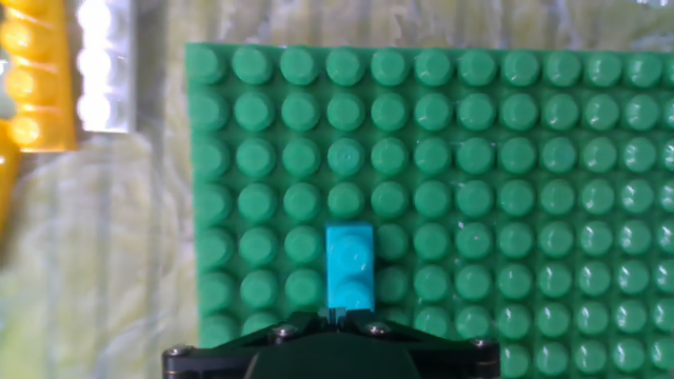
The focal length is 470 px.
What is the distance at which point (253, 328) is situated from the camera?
34.3 centimetres

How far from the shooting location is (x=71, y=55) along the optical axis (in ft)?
1.209

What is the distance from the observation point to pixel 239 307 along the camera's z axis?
0.346 meters

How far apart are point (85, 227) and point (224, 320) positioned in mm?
142

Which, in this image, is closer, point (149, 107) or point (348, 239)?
point (348, 239)

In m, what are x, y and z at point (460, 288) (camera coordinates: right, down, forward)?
(0.089, 0.077, 0.354)

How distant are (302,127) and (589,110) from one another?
8.33 inches

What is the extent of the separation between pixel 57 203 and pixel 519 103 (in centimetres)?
36.3

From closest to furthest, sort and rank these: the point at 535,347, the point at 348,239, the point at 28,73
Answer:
the point at 348,239, the point at 28,73, the point at 535,347

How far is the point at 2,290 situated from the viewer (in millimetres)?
380

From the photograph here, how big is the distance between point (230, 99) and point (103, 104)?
92 millimetres

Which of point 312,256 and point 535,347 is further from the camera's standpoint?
point 535,347

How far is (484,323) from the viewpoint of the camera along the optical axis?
1.169 ft

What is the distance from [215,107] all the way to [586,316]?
0.316 metres

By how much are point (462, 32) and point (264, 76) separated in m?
0.180

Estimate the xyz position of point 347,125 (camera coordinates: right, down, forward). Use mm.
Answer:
(5, -42, 334)

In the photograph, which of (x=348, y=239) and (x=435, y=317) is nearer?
(x=348, y=239)

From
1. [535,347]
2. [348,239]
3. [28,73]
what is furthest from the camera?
[535,347]

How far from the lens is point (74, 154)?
1.238 feet

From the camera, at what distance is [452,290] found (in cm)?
35.8

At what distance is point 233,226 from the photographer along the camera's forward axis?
13.46 inches

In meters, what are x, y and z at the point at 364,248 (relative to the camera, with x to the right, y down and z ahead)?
(0.016, 0.041, 0.308)

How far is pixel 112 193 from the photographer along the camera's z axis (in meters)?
0.383
